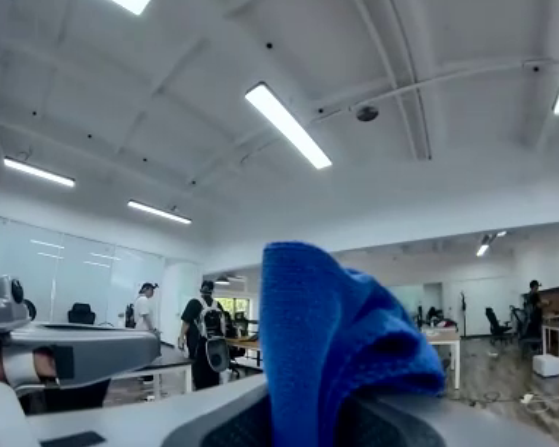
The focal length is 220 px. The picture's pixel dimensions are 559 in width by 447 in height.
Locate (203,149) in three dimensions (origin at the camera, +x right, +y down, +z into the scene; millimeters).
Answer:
(-1314, -1287, 3807)

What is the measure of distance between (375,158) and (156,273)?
5.135 meters

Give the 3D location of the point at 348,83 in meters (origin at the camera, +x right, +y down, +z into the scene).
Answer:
(0.745, -1.669, 2.378)

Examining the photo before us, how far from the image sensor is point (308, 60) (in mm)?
2209

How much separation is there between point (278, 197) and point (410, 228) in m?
2.669

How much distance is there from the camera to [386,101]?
8.050 feet

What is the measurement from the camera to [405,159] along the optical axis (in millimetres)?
3174

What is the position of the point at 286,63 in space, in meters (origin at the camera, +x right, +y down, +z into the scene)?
(0.032, -1.791, 2.283)

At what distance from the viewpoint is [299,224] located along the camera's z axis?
13.338 feet

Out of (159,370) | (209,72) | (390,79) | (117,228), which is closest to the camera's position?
(159,370)

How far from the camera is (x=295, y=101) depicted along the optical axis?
2.759 m

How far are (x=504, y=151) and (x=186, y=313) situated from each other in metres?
5.031

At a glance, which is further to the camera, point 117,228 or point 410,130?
point 117,228

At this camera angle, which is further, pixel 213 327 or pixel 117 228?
pixel 117 228

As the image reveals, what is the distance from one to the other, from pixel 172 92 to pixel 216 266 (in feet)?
12.430

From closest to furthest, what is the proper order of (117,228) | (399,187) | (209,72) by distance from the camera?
1. (209,72)
2. (399,187)
3. (117,228)

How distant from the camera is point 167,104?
2.915 meters

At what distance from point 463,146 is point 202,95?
3750 millimetres

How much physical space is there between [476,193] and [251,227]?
4.169m

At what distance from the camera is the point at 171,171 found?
4308 mm

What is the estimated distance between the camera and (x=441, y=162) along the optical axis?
2794 mm

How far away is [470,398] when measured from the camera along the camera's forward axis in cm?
153.0

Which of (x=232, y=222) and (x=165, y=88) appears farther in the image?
(x=232, y=222)
